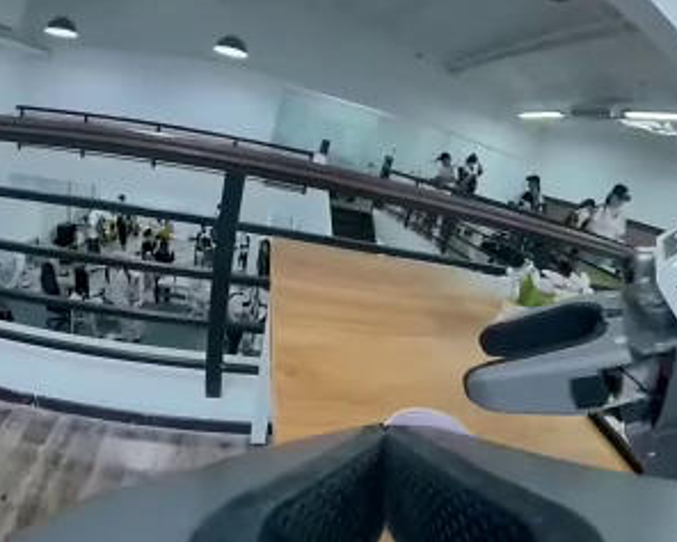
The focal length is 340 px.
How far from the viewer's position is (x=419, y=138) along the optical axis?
613.5 centimetres

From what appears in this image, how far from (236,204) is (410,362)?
2.530 ft

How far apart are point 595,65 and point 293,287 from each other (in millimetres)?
5667

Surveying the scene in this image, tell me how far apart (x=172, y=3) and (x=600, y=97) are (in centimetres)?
705.0

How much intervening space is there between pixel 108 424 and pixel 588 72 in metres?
6.479

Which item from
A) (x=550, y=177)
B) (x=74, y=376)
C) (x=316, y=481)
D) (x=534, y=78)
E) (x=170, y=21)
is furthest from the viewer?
(x=550, y=177)

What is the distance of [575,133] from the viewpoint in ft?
17.212

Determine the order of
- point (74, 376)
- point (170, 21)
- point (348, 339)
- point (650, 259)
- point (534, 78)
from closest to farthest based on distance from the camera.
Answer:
point (650, 259)
point (348, 339)
point (74, 376)
point (170, 21)
point (534, 78)

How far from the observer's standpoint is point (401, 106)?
5.833m

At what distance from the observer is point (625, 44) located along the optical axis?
2.918 m

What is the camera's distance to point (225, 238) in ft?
3.554

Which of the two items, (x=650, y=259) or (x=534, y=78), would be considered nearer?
(x=650, y=259)

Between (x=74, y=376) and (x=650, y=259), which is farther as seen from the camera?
(x=74, y=376)

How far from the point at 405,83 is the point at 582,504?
261.21 inches

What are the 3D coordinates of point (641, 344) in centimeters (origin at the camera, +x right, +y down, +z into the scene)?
(15.1, 3.8, 13.4)

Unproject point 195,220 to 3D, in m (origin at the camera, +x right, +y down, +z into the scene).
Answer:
(-0.459, -0.159, 1.076)

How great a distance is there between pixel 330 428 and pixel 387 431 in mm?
290

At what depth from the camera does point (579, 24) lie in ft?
10.143

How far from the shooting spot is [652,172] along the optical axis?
414.4 centimetres

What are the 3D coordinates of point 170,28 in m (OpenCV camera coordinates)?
(-2.648, -3.657, 4.432)

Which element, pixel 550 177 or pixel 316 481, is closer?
pixel 316 481

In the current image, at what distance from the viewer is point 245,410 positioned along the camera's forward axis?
1243 mm

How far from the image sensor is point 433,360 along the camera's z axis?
0.545m
